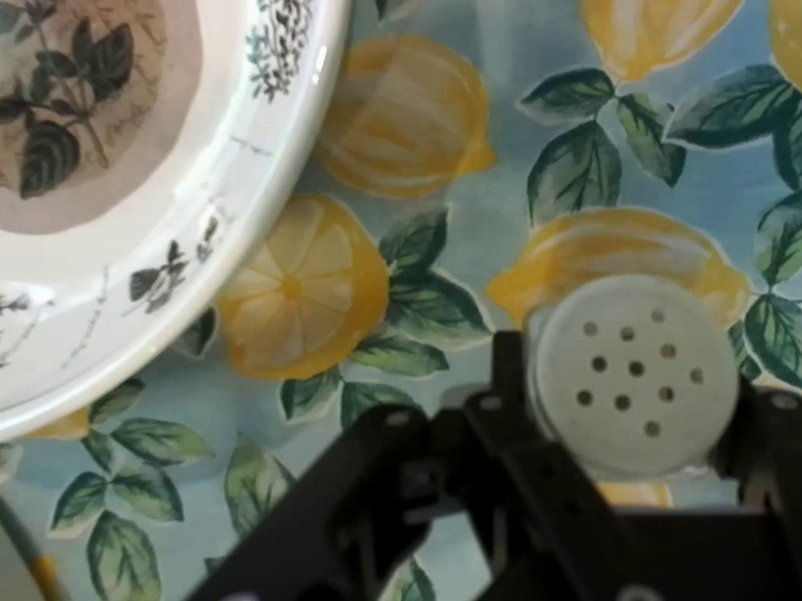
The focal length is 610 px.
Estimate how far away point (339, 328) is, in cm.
24.4
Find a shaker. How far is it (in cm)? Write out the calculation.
Pixel: (636, 385)
Opposite edges: (526, 381), (738, 373)
Apparent size = √((738 − 526)² + (381 − 373)²) = 212 px
Actual size ≈ 4.7 cm
Depth = focal length × actual size / apparent size = 610 × 4.7 / 212 = 13.5 cm
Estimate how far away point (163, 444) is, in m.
0.257
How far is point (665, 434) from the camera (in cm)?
13.3
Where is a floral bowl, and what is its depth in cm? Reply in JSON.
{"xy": [246, 195], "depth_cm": 18.5}
